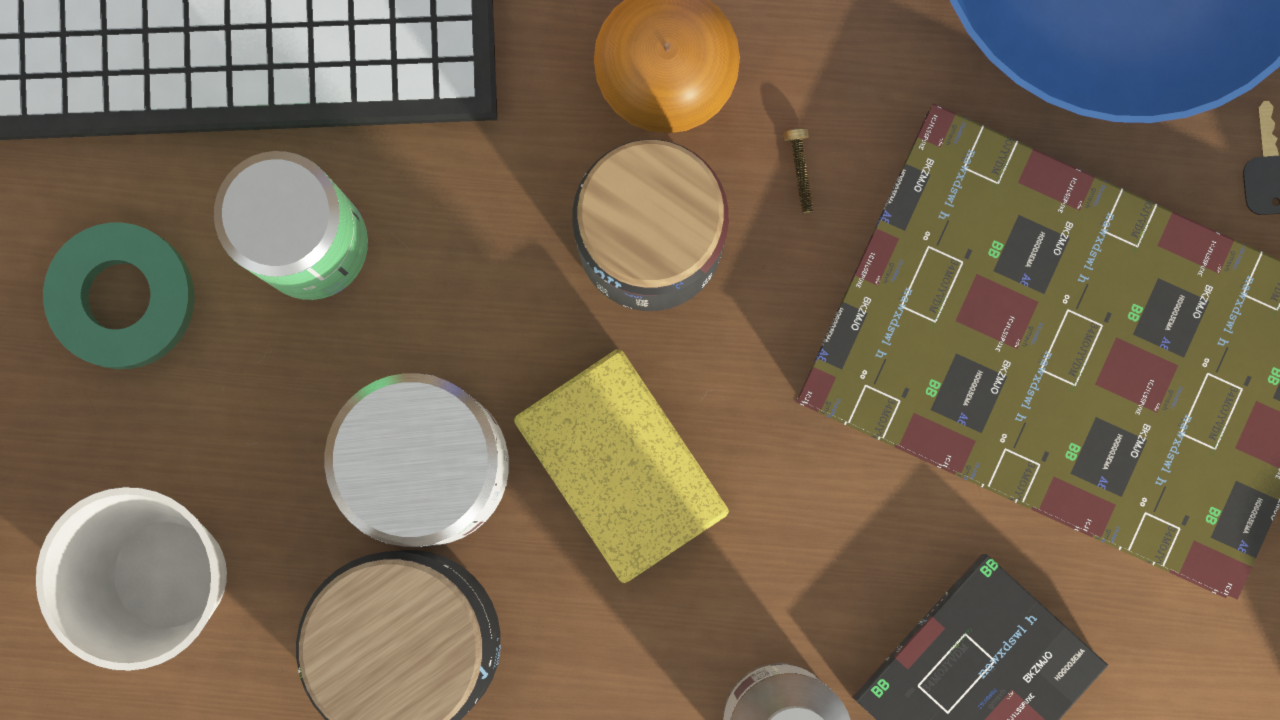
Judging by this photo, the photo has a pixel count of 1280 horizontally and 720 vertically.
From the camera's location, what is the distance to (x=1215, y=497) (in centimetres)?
133.1

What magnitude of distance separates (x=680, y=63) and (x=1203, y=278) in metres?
0.258

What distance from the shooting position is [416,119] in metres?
1.357

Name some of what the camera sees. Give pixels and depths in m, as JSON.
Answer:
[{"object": "jar", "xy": [398, 639], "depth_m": 1.243}]

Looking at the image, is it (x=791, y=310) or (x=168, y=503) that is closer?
(x=168, y=503)

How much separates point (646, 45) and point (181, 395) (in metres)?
0.271

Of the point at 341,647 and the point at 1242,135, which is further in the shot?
the point at 1242,135

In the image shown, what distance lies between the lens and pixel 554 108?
4.493ft

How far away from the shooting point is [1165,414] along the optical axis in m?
1.333

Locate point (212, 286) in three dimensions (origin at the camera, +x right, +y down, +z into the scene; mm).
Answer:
(-198, -34, 1365)

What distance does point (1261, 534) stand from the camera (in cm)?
133.0

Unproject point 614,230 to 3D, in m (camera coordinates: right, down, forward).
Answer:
(-0.011, -0.055, 1.246)

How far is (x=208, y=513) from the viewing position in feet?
4.459

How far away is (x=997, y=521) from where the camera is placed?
4.456ft

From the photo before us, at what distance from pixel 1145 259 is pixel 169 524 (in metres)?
0.463

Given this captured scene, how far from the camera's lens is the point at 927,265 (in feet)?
4.387

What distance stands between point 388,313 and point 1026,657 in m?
0.332
